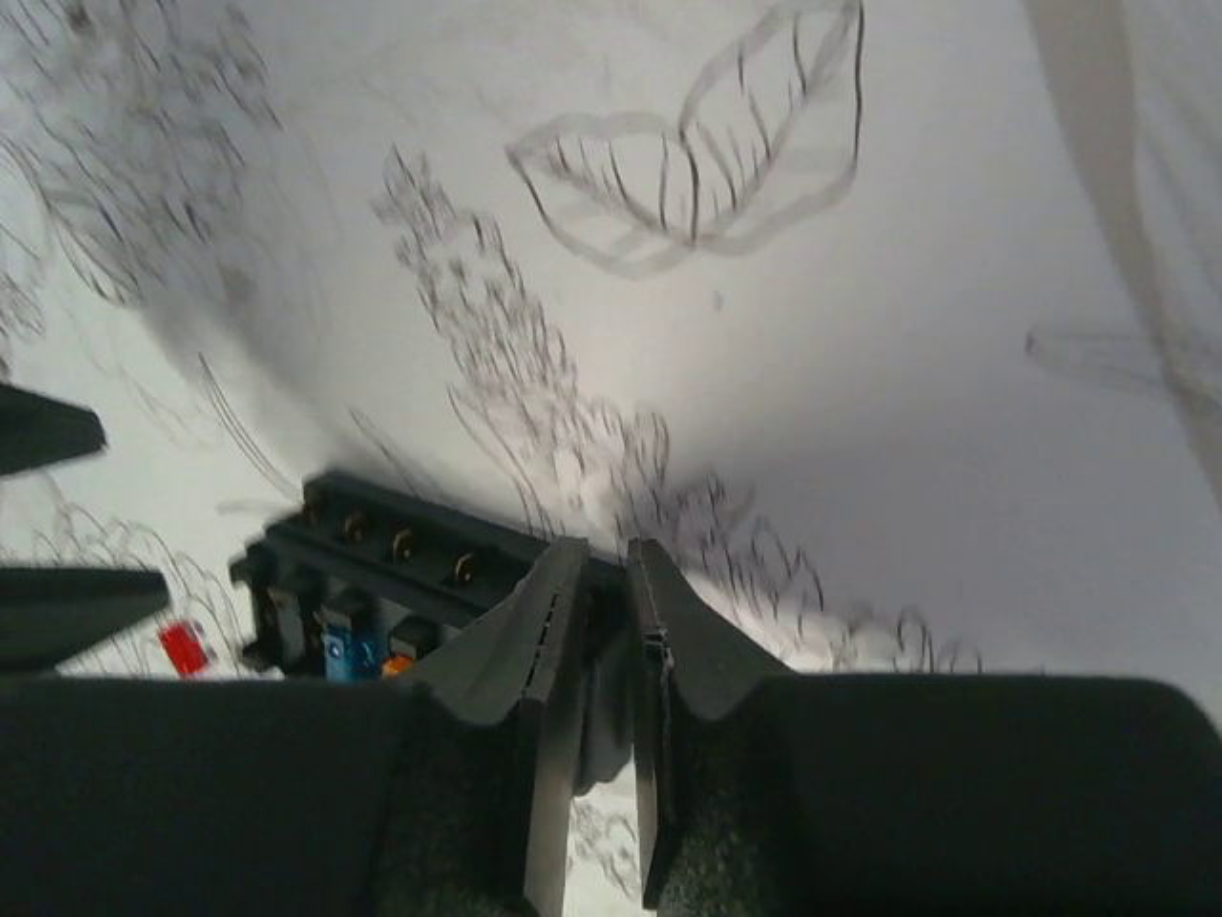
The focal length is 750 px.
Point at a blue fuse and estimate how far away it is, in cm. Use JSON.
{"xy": [350, 639], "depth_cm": 16.2}
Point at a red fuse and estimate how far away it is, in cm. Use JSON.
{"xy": [180, 639], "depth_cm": 25.4}
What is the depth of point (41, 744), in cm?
3.2
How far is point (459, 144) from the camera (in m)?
0.147
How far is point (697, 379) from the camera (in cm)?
13.9
